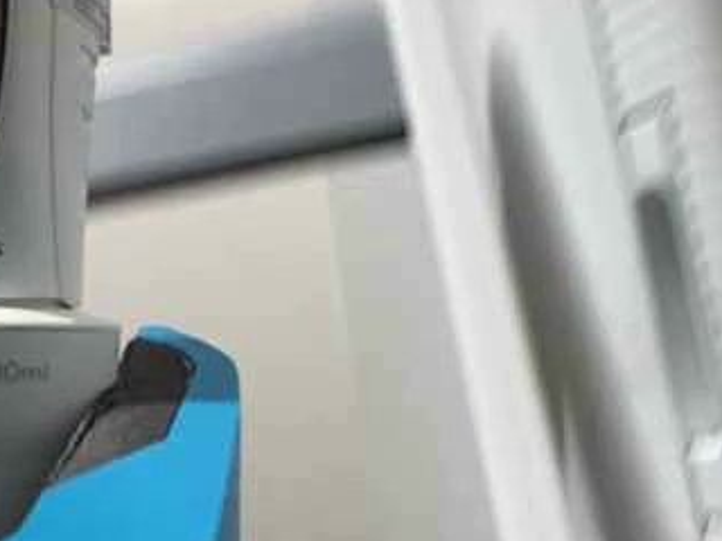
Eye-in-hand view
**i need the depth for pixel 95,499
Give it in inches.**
3.3 in

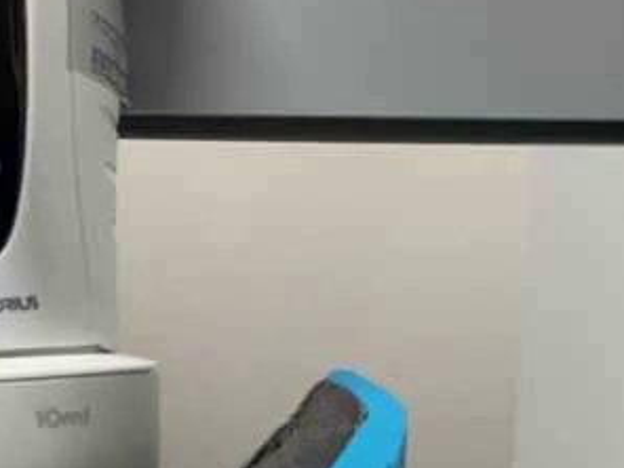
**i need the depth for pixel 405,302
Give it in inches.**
30.0 in

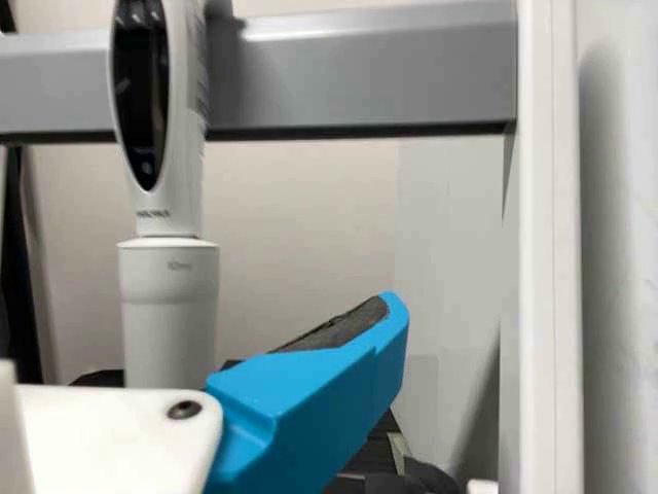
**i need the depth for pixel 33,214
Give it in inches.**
35.5 in

